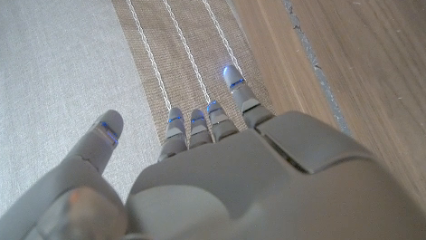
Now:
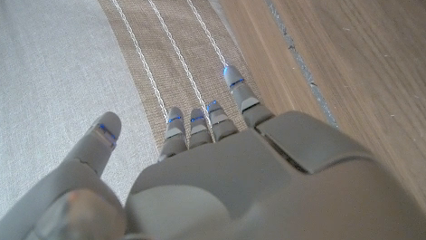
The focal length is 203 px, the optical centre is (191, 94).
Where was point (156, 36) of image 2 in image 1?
[158, 16]
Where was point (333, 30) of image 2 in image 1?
[342, 5]
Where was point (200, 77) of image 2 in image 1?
[202, 60]
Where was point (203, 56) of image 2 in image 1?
[206, 39]
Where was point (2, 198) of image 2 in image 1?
[4, 171]
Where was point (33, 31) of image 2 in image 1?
[35, 7]
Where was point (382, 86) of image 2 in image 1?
[391, 66]
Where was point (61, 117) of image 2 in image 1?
[61, 95]
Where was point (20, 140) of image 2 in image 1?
[21, 116]
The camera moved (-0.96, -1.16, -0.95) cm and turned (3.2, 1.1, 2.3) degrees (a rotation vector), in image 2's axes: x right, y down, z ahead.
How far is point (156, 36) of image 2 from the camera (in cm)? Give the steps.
In image 1: (158, 16)
Lens distortion: small, but non-square pixels can throw off triangulation
Estimated depth ~ 64.9 cm
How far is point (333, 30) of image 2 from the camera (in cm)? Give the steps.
In image 1: (342, 5)
Lens distortion: small, but non-square pixels can throw off triangulation
Estimated depth ~ 21.2 cm
